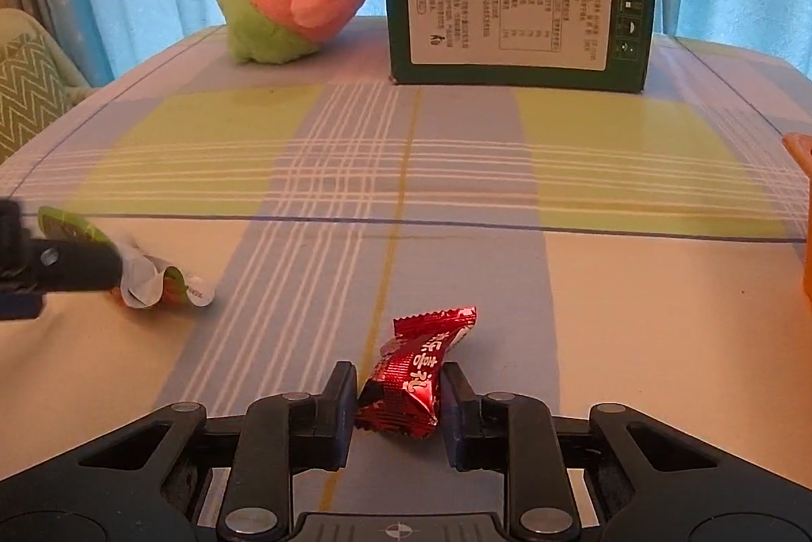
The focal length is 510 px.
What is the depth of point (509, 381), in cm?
17.5
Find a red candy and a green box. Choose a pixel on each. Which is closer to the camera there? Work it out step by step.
Red candy: at (400, 395), depth ≈ 13.7 cm
Green box: at (487, 3), depth ≈ 33.4 cm
Compare the depths: 13.7 < 33.4
Closer: red candy
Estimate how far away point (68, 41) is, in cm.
106.3
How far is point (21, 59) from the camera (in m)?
0.815
